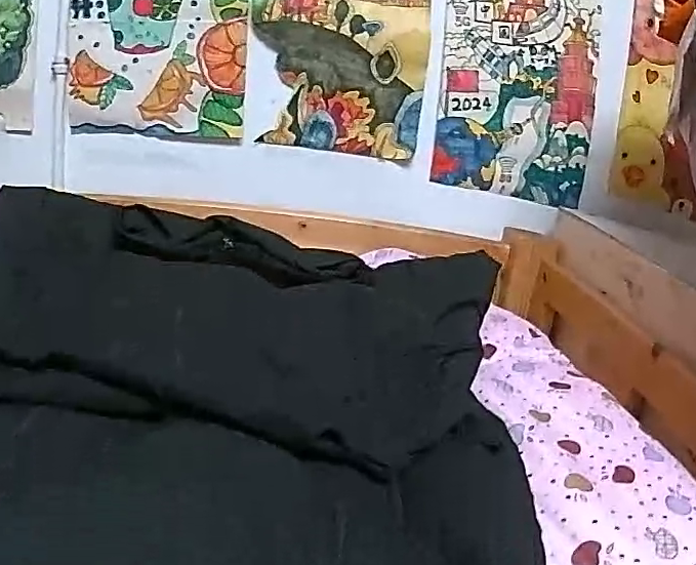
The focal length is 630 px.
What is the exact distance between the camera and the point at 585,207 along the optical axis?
97.9 centimetres

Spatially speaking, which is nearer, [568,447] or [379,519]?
[379,519]

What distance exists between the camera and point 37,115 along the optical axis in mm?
854

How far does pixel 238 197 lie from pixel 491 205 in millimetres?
383

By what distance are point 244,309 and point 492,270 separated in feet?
0.787

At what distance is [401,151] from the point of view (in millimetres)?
930

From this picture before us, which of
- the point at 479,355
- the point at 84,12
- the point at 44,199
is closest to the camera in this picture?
the point at 479,355

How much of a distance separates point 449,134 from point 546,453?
635 millimetres

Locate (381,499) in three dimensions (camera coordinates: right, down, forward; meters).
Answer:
(0.020, 0.112, 0.320)

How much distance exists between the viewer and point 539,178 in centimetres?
96.0

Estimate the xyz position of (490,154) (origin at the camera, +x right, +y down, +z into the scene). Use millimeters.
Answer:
(221, -198, 943)

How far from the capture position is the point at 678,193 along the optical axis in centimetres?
98.6

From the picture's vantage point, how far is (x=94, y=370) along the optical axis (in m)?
0.364

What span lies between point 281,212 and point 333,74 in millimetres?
220

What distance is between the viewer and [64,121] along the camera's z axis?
2.831ft

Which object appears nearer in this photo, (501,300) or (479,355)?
(479,355)

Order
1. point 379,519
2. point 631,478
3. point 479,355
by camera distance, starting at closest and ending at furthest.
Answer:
point 379,519 → point 631,478 → point 479,355

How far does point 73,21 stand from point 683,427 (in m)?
0.918

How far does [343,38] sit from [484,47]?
0.682 feet

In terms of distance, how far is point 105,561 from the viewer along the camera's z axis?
0.676 feet

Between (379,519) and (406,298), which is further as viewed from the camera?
(406,298)

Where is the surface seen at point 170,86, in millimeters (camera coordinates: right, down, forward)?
(-240, -291, 868)

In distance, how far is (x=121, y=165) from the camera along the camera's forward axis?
0.893 m
